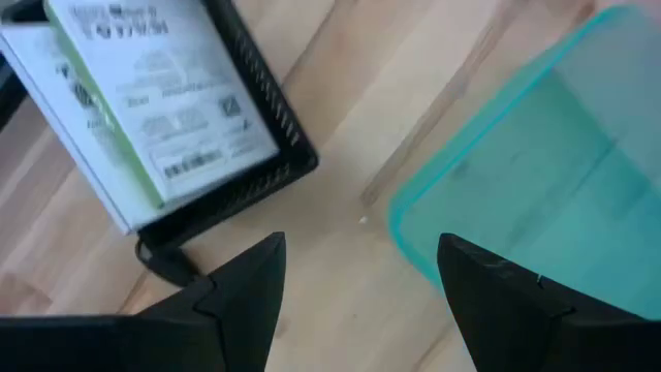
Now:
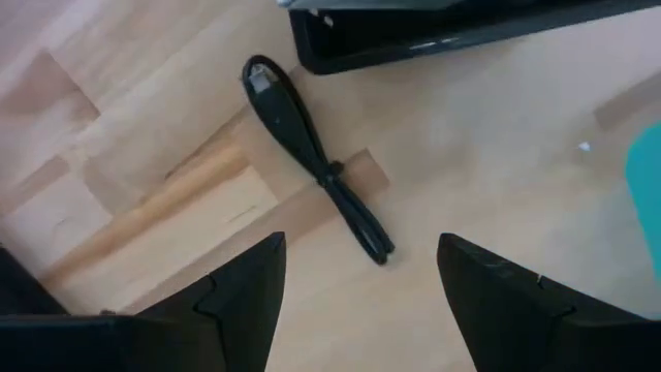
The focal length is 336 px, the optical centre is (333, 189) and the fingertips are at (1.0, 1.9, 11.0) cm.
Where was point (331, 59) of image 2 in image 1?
[174, 239]
